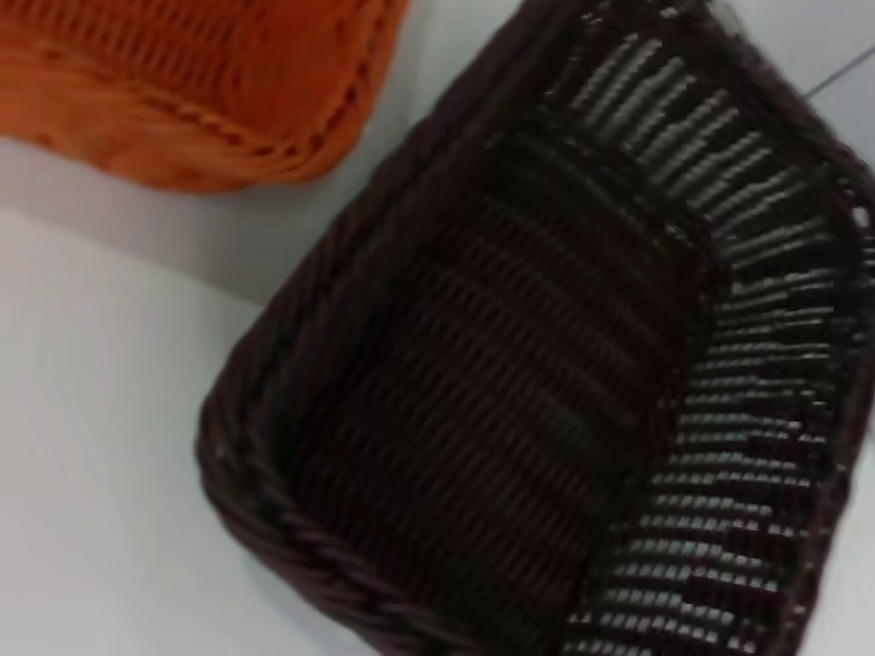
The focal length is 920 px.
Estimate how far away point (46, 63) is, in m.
0.25
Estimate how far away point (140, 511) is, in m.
0.31
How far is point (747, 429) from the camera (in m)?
0.38
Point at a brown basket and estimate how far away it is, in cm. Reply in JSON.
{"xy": [567, 348], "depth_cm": 41.1}
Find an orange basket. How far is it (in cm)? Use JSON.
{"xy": [213, 43], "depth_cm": 37.3}
